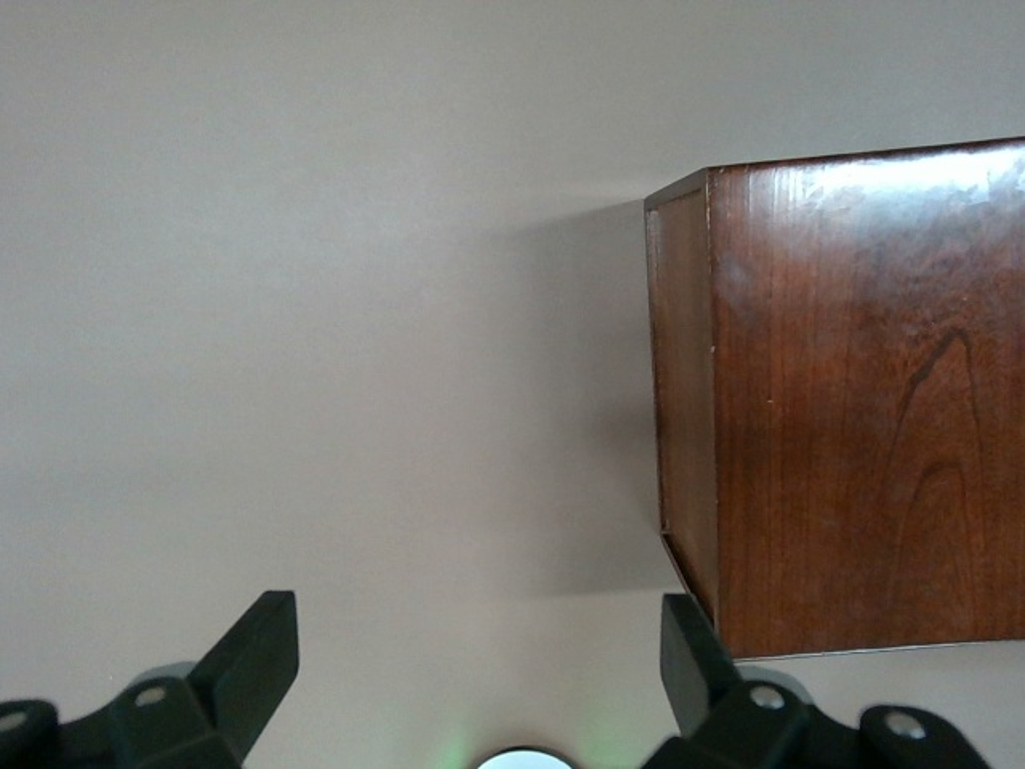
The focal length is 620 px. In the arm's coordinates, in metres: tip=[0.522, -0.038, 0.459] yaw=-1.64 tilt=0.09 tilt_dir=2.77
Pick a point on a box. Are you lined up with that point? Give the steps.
Box: at (864, 401)
Going straight down, the gripper lands at: (519, 374)
Gap right in the image ≈ 0.233 m
Gap up in the image ≈ 0.009 m (measured parallel to the ground, though from here the point appears below the landing spot)
Image right, in the arm's axes = (cos(yaw), sin(yaw)) = (cos(-1.64), sin(-1.64)) = (-0.069, -0.998)
Image up, in the arm's axes = (-sin(yaw), cos(yaw)) = (0.998, -0.069)
Move = gap right × image right + gap up × image up = 0.233 × (-0.069, -0.998) + 0.009 × (0.998, -0.069) = (-0.007, -0.233) m
New position = tip + move = (0.522, -0.038) + (-0.007, -0.233) = (0.515, -0.271) m
Distance to move = √((-0.007)² + (-0.233)²) = 0.233 m
Lined up (within 0.02 m)? 0.233 ≥ 0.02, so no
